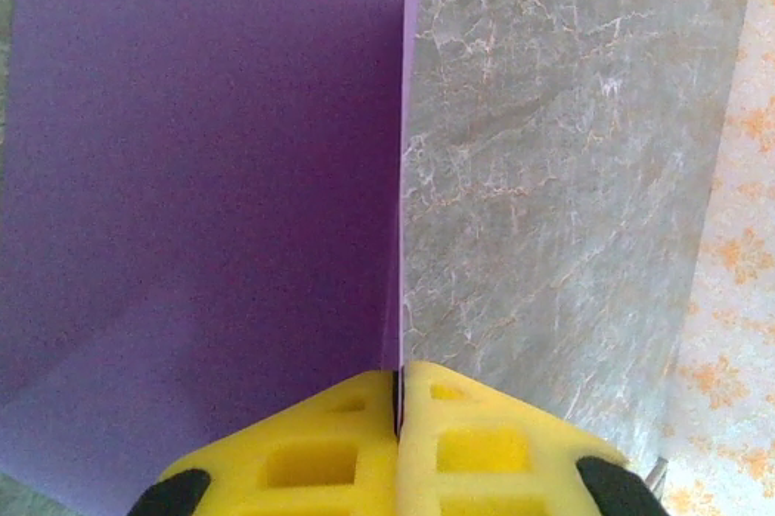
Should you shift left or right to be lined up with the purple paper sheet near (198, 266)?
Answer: left
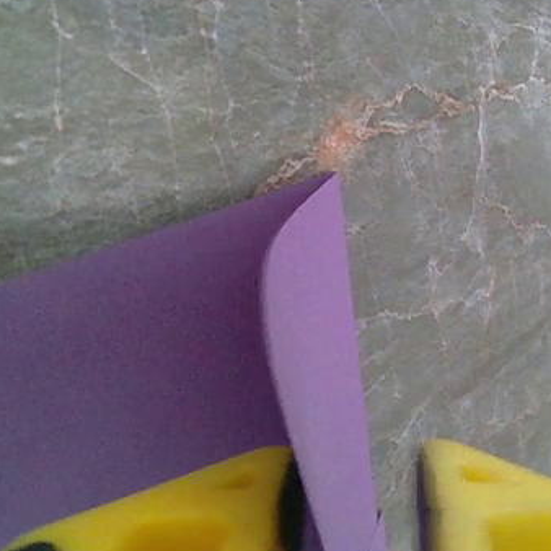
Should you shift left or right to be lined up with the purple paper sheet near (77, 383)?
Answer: left
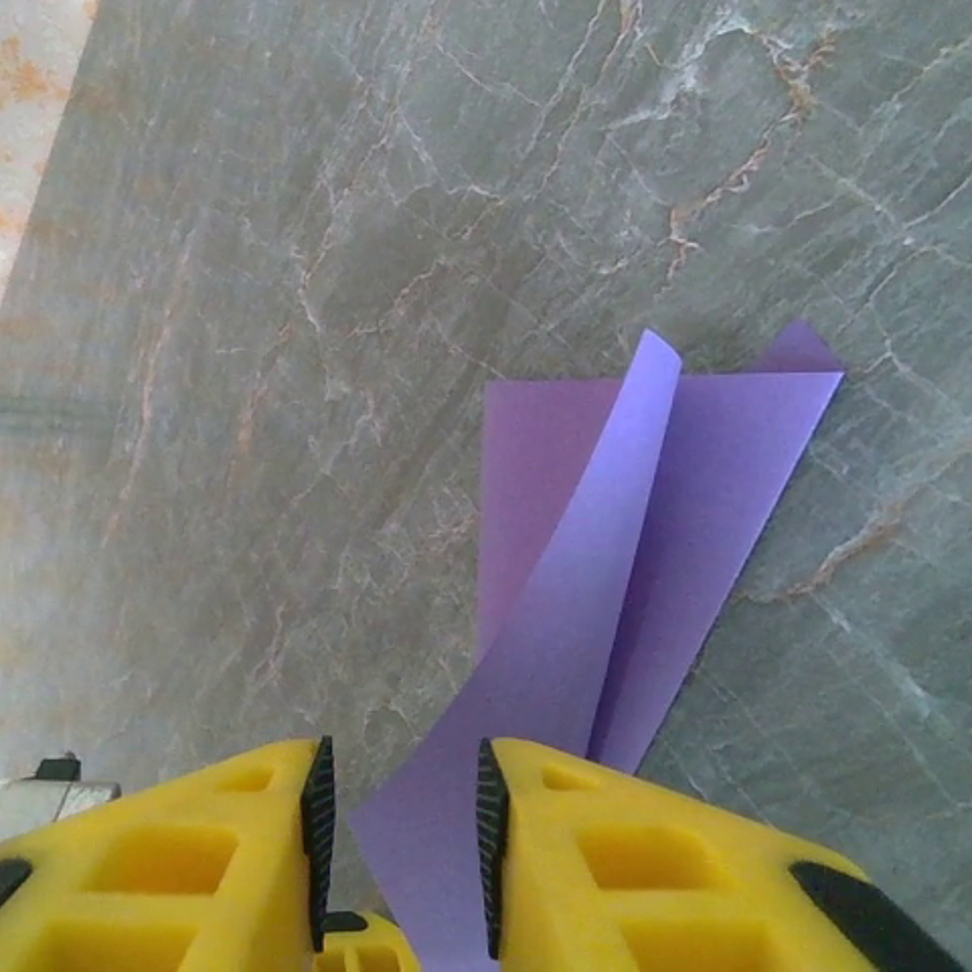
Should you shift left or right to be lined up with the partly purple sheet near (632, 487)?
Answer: right
